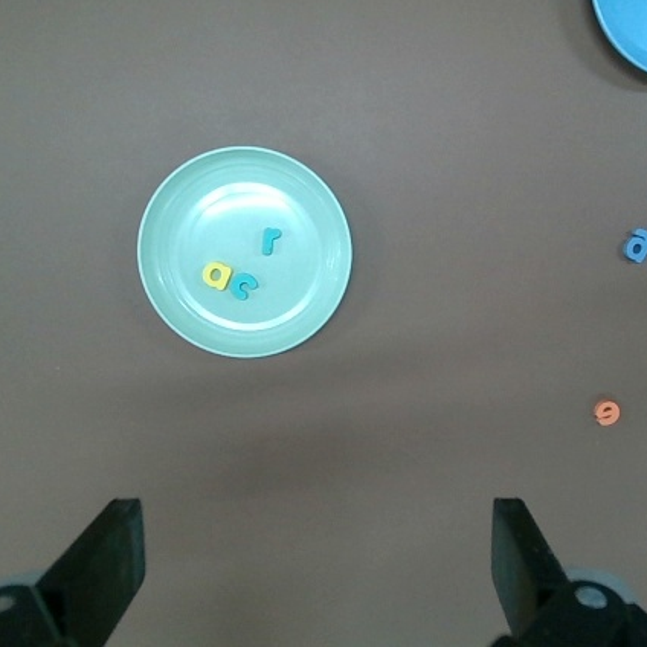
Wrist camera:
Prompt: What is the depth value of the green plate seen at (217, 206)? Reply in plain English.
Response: The depth of the green plate seen at (217, 206) is 56.4 centimeters.

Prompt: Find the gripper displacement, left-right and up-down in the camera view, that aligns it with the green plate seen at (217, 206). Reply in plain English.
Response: The end effector points straight at the green plate seen at (217, 206) after shifting 12.4 centimeters left and 10.4 centimeters up.

